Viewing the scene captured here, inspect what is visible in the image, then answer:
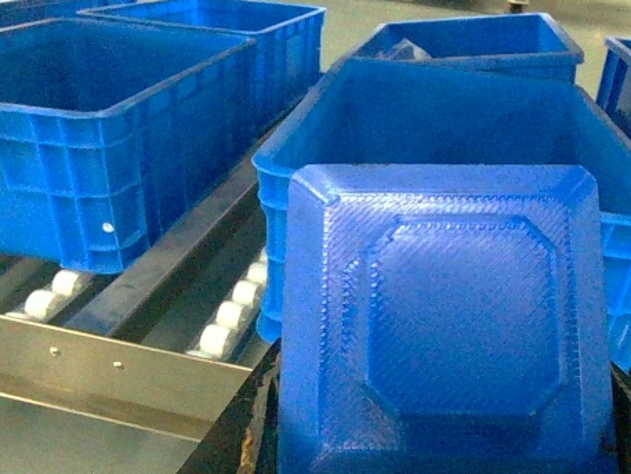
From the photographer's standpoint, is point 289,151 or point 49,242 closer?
point 289,151

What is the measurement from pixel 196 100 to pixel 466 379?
641 mm

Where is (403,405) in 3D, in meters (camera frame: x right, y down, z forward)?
(0.011, 0.021, 0.067)

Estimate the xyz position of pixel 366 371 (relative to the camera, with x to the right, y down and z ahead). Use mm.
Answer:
(6, 16, 68)

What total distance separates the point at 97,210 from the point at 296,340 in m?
0.502

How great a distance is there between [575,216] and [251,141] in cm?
83.2

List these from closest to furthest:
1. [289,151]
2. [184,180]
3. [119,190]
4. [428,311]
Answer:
[428,311] → [289,151] → [119,190] → [184,180]

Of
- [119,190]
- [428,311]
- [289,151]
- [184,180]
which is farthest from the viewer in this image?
[184,180]

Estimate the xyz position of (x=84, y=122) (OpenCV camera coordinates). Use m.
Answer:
(-0.189, -0.095, 0.484)

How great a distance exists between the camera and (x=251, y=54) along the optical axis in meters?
0.837

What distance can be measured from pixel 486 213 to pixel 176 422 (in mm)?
454

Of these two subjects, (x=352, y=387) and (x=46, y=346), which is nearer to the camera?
(x=352, y=387)

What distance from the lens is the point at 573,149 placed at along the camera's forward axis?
2.137ft

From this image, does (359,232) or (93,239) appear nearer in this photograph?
(359,232)

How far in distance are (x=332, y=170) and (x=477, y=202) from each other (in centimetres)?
2.0

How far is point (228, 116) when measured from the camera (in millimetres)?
768

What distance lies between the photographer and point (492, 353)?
0.067 m

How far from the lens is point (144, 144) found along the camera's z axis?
559mm

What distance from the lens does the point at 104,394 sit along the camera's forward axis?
499 millimetres

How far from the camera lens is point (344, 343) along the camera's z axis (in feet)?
0.228

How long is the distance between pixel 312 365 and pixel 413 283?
1.6 cm

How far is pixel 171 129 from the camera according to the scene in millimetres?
613

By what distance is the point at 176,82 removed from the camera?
601 mm
